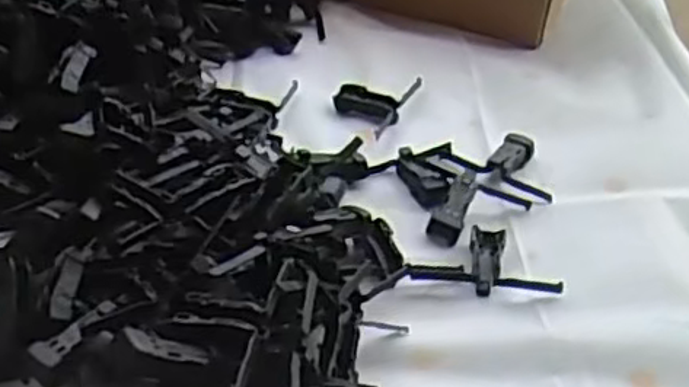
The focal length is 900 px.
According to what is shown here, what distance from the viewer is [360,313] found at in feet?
1.589

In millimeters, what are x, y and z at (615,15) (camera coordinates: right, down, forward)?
(233, -153, 772)

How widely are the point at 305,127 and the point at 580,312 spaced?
0.772ft

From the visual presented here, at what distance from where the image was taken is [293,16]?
757 millimetres

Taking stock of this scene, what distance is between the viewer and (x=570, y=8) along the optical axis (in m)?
0.802

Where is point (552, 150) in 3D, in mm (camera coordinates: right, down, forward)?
(145, -30, 627)

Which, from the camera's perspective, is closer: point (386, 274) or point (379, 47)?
point (386, 274)

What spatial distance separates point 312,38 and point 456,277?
0.294m

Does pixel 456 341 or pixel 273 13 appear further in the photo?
pixel 273 13

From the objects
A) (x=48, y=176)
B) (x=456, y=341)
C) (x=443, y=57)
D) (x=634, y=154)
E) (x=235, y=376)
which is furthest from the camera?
(x=443, y=57)

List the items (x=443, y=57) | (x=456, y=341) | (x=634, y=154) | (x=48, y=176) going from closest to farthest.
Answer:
(x=456, y=341) → (x=48, y=176) → (x=634, y=154) → (x=443, y=57)

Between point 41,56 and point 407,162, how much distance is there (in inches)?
9.33

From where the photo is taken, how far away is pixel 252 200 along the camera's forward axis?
1.526 ft

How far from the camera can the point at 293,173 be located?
1.543ft

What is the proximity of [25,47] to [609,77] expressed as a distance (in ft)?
1.392

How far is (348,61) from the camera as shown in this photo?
0.697m

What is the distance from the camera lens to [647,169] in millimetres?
597

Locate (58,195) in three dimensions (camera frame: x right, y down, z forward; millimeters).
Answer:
(-164, 1, 515)

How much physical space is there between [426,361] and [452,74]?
291mm

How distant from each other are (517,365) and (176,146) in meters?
0.227

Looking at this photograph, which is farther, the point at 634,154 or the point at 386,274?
the point at 634,154

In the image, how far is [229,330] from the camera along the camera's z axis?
388 mm

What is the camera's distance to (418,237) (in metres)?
0.547
